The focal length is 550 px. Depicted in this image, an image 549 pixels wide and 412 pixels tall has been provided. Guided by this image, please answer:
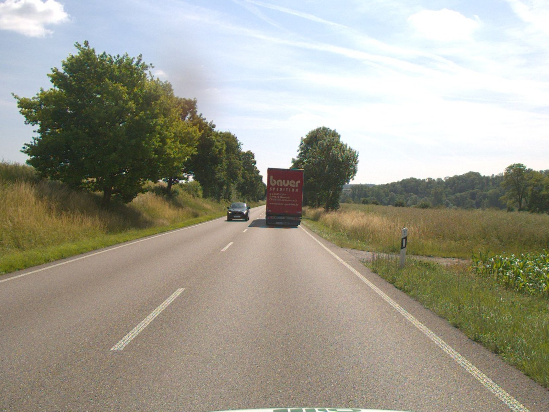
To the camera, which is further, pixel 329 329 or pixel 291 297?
pixel 291 297

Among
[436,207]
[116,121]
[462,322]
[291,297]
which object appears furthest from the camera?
[436,207]

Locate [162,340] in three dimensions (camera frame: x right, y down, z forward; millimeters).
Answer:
(-1261, 1452, 6310)

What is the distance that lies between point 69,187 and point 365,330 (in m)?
28.8

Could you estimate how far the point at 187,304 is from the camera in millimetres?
8432

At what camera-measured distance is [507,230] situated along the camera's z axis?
23.1 metres

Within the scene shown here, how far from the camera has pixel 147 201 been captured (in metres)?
44.2

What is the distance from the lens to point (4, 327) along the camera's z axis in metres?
7.03

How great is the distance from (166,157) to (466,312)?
27291 millimetres

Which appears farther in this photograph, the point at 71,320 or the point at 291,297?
the point at 291,297

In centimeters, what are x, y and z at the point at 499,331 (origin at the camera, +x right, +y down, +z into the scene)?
(257, 137, 630)

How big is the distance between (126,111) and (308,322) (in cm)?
2297

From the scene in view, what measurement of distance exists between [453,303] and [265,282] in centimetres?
397

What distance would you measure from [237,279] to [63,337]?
16.5 ft

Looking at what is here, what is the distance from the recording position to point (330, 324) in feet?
23.3

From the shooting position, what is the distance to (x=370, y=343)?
613 centimetres

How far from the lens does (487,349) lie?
5973 millimetres

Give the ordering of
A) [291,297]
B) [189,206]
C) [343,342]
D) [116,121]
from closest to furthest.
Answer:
[343,342], [291,297], [116,121], [189,206]

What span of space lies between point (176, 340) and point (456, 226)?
1973 centimetres

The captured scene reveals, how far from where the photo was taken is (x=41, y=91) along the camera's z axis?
33.4 meters

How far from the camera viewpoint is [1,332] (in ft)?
21.8

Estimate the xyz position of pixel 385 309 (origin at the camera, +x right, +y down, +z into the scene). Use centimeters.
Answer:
(164, 146, 818)

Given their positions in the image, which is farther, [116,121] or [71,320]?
[116,121]
